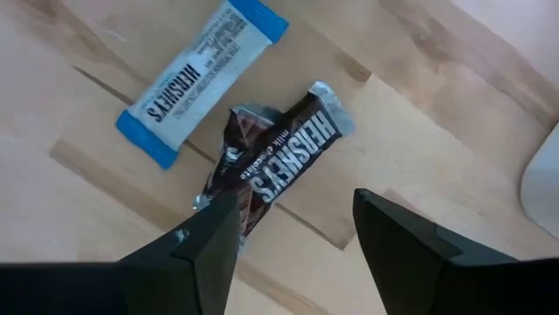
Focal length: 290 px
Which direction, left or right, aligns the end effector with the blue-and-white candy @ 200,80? Left
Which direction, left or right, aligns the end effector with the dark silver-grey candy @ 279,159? Left
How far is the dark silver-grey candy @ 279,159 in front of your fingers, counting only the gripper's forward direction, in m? 0.027 m
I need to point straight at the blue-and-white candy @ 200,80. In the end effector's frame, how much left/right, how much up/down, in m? Left: 0.047 m, up: 0.041 m
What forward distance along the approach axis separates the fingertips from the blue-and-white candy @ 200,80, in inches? 1.6 in
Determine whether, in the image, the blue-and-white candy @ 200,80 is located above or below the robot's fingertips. Above
